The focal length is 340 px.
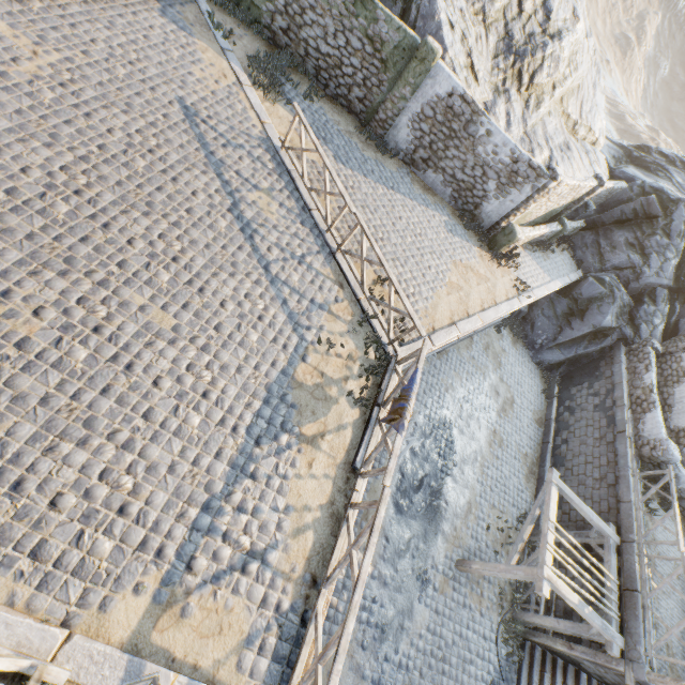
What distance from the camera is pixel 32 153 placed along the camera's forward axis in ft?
20.4

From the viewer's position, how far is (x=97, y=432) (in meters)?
5.05

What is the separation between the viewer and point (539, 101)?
658 inches

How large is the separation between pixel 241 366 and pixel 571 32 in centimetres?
2344

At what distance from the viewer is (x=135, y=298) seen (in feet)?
20.0

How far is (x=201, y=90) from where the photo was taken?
30.2ft

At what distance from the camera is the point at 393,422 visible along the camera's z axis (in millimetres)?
6668

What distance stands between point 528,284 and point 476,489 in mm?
8733

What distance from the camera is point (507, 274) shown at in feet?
46.2

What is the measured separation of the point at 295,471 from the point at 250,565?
62.0 inches

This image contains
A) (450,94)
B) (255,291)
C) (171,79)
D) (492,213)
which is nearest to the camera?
(255,291)

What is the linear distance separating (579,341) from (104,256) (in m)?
20.6

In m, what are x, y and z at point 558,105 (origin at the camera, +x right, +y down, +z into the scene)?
(11.92, -13.11, 18.94)

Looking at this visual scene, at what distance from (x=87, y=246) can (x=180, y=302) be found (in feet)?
5.79

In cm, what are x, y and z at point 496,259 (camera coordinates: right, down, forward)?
(626, -338, 1397)

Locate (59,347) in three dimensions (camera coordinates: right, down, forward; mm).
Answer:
(-4327, 74, 5234)

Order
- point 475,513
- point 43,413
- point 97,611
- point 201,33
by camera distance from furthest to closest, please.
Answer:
point 475,513, point 201,33, point 43,413, point 97,611

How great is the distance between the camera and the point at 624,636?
31.3 feet

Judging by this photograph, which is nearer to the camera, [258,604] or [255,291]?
[258,604]

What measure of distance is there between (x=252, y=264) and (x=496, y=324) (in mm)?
14815

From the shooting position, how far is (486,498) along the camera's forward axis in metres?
12.9

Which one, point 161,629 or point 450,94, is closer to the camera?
point 161,629

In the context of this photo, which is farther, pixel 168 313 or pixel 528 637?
pixel 528 637
